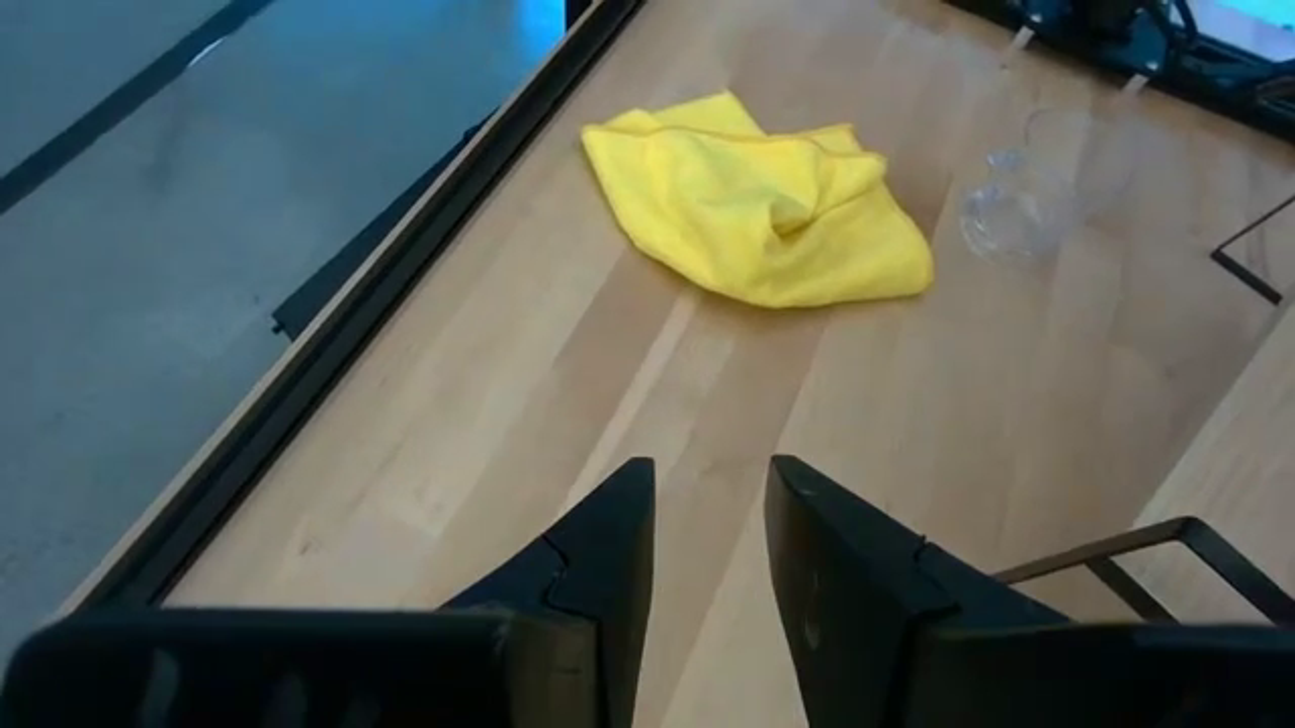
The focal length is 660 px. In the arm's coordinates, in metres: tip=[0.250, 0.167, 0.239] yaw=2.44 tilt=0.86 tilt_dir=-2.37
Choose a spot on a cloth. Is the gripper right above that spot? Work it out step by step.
Cloth: at (761, 211)
Spot straight below the gripper: (618, 647)
Gap right in the picture ≈ 0.076 m
Gap up in the picture ≈ 0.236 m
Picture right, in the arm's axes = (cos(yaw), sin(yaw)) = (cos(2.44), sin(2.44)) = (-0.764, 0.645)
Picture up, in the arm's axes = (-sin(yaw), cos(yaw)) = (-0.645, -0.764)
Move = gap right · picture right + gap up · picture up = 0.076 · (-0.764, 0.645) + 0.236 · (-0.645, -0.764) = (-0.210, -0.131) m
Target = tip + move = (0.250, 0.167) + (-0.210, -0.131) = (0.040, 0.036) m
Distance to move = √((-0.210)² + (-0.131)²) = 0.248 m
Lined up (within 0.02 m)? 0.248 ≥ 0.02, so no
